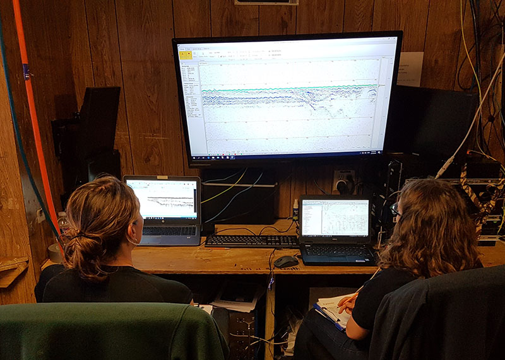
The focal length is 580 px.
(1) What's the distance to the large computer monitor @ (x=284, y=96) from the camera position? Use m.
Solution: Roughly 2.684m from the viewpoint.
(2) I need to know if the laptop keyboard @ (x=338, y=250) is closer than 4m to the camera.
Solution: yes
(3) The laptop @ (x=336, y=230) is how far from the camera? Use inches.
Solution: It's roughly 108.4in from the lens.
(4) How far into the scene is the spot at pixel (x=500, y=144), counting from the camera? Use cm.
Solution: The spot at pixel (x=500, y=144) sits about 294.4cm away.
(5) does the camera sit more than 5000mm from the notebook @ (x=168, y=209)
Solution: no
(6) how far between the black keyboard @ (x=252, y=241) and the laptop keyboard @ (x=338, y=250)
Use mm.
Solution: It comes to 404mm.
